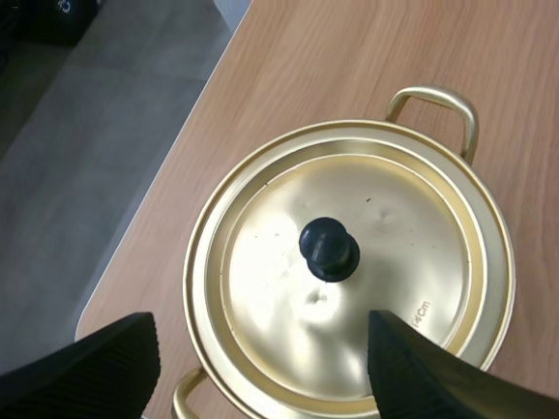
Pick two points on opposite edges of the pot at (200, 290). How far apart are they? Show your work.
Physical size ≈ 16.9 cm
Edges: (191, 341), (505, 225)
Apparent size = √((505 − 191)² + (341 − 225)²) = 335 px
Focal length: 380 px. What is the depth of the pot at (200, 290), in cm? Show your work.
Depth = focal length × physical size ÷ apparent size = 380 × 16.9 ÷ 335 = 19.2 cm
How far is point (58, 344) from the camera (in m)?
1.18
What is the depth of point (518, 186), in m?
0.26
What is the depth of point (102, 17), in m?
1.75
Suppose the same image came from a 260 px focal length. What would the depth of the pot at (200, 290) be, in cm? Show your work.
Depth = focal length × physical size ÷ apparent size = 260 × 16.9 ÷ 335 = 13.1 cm
